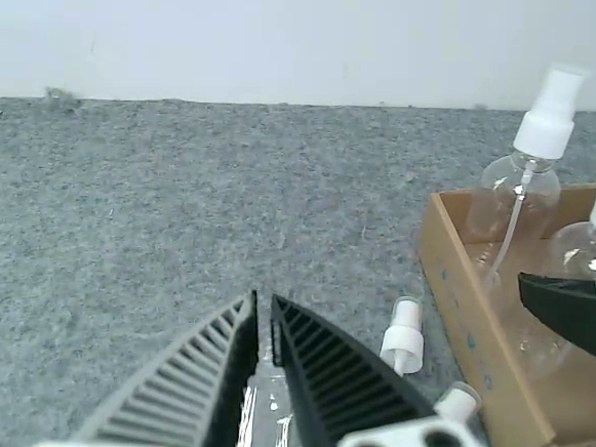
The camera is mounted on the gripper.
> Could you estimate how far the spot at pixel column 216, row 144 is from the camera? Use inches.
The spot at pixel column 216, row 144 sits about 19.3 inches away.
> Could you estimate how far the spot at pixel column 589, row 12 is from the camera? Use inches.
The spot at pixel column 589, row 12 sits about 20.0 inches away.
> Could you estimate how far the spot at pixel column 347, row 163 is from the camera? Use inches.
The spot at pixel column 347, row 163 sits about 18.8 inches away.
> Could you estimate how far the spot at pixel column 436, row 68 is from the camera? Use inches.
The spot at pixel column 436, row 68 sits about 22.0 inches away.
